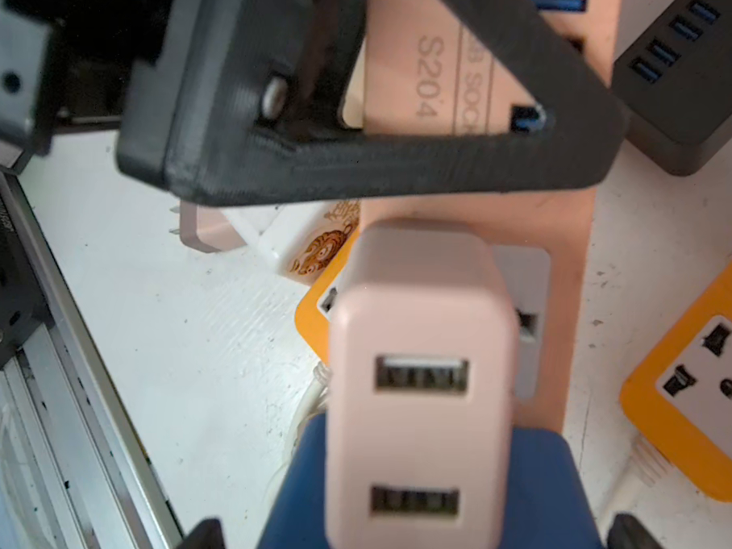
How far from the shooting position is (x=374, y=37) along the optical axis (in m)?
0.102

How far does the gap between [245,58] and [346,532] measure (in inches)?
2.69

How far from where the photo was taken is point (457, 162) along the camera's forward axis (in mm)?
97

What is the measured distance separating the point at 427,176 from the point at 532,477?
5.5 centimetres

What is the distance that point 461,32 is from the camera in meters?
0.099

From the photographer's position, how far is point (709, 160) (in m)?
0.220

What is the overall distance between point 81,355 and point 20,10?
31.3 centimetres

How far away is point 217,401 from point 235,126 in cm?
24.1

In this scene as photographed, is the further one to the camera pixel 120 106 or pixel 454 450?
pixel 120 106

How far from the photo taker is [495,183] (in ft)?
0.323

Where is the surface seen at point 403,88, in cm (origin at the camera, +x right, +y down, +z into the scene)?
(0.8, -3.4, 10.4)

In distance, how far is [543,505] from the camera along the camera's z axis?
0.302 feet

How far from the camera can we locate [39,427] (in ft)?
1.187

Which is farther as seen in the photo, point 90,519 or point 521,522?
point 90,519

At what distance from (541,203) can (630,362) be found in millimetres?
143

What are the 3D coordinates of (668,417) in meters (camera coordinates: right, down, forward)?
(0.113, 0.049, 0.195)

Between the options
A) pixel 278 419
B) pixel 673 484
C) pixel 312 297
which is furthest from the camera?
pixel 278 419

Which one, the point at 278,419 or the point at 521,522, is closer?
the point at 521,522

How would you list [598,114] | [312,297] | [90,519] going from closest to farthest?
1. [598,114]
2. [312,297]
3. [90,519]

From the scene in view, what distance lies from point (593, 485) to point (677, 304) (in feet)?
0.255

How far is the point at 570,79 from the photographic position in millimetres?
94

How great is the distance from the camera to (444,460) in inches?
3.00

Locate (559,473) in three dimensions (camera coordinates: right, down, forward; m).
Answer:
(0.036, 0.034, 0.100)
